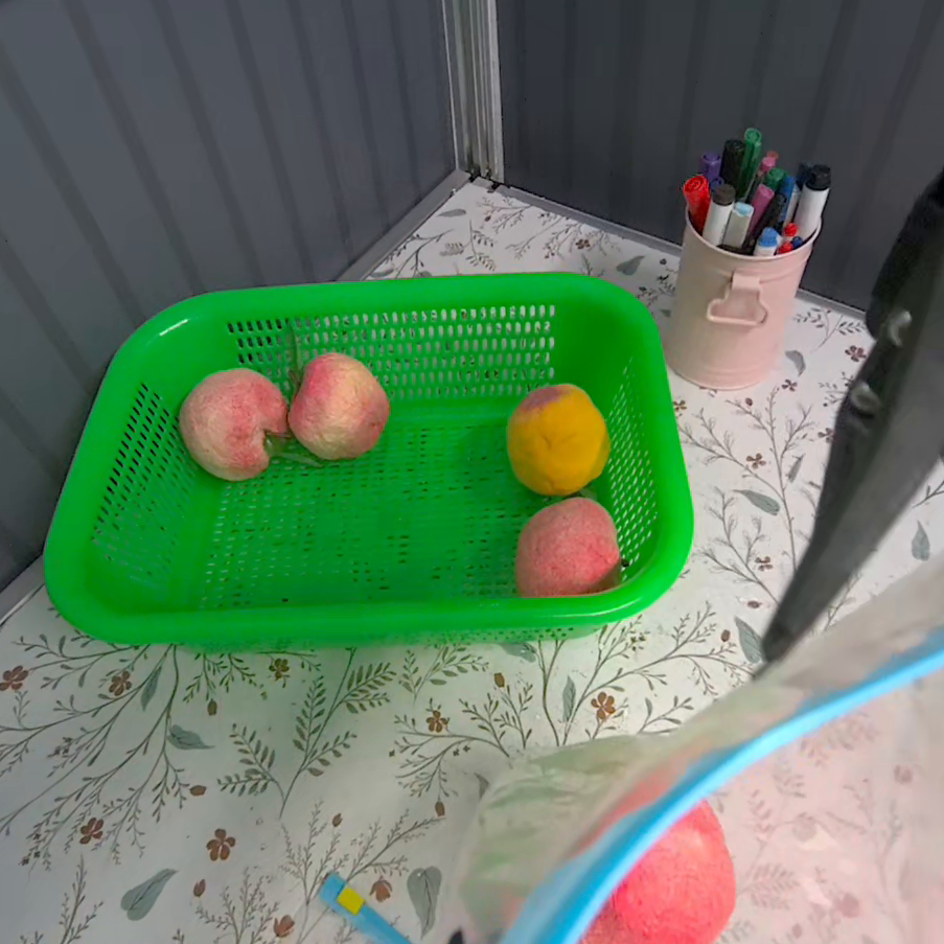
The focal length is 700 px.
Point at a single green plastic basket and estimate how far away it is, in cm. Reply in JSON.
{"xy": [359, 628], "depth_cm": 37.3}
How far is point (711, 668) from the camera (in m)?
0.452
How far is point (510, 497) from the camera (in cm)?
52.2
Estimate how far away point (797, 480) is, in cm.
52.1
